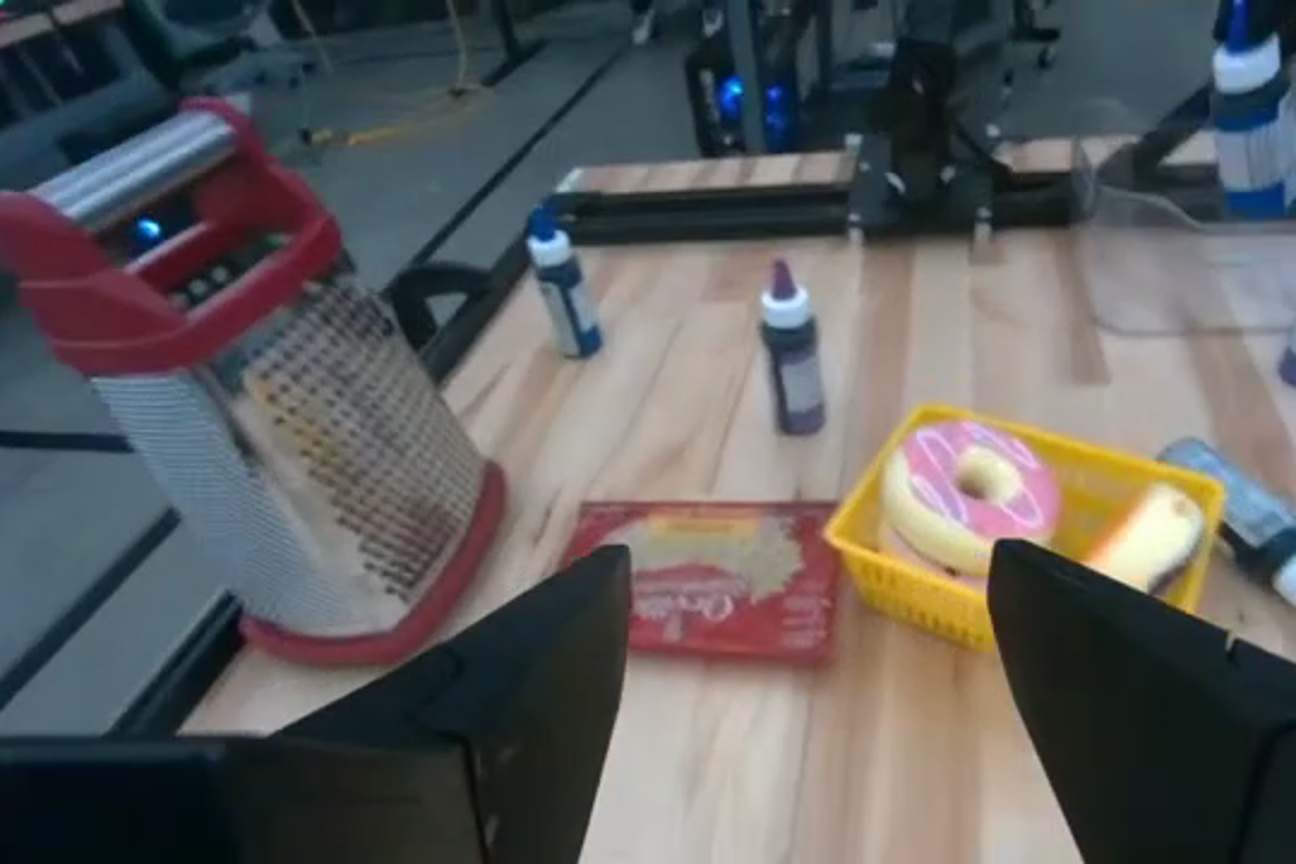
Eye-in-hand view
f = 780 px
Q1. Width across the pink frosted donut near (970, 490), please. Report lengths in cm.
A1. 7.8

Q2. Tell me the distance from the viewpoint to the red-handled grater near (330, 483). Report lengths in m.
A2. 0.360

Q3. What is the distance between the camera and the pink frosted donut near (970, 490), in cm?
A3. 37.8

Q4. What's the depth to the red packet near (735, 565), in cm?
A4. 42.1

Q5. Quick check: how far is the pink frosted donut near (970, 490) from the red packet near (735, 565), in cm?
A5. 13.0

